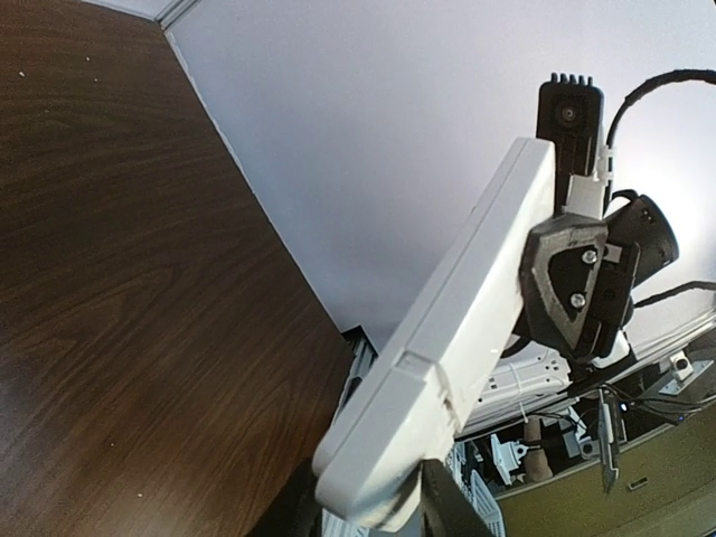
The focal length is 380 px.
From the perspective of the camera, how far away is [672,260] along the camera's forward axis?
21.1cm

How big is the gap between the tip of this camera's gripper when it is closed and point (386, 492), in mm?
13

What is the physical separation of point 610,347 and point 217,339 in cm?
35.1

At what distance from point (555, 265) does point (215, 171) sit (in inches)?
18.85

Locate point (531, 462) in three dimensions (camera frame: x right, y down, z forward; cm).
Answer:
(63.4, 70.6, 124.4)

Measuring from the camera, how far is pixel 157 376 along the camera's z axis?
0.921 ft

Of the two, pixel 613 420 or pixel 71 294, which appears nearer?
pixel 71 294

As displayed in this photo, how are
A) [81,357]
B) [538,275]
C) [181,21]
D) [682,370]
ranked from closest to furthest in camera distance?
[538,275]
[81,357]
[181,21]
[682,370]

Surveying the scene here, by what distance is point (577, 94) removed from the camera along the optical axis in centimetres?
15.4

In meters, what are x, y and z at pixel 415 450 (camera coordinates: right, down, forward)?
(0.012, 0.043, 0.087)

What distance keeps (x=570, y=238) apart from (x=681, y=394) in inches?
27.26

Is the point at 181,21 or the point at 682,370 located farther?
the point at 682,370

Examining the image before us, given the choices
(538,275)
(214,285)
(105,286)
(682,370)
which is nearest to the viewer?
(538,275)

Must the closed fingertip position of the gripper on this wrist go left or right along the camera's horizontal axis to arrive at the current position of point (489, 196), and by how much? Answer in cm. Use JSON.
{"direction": "right", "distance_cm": 3.7}

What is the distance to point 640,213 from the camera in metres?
0.216

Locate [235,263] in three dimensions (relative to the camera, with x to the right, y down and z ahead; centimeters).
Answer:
(-16.8, -2.1, 45.8)

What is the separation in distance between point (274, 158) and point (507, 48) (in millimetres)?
425

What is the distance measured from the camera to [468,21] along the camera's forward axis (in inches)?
19.06

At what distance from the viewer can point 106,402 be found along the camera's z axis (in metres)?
0.226

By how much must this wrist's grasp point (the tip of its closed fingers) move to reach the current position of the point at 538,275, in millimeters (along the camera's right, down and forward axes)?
(57, -54, 26)

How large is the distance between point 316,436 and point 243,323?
0.552ft

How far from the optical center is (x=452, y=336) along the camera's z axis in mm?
86

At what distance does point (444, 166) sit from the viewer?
1.883 ft

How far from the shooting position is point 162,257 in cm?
34.4

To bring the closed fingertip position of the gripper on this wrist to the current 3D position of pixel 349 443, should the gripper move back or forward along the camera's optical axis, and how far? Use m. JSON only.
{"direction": "back", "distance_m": 0.017}

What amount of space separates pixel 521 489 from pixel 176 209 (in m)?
3.011

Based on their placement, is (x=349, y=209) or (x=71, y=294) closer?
(x=71, y=294)
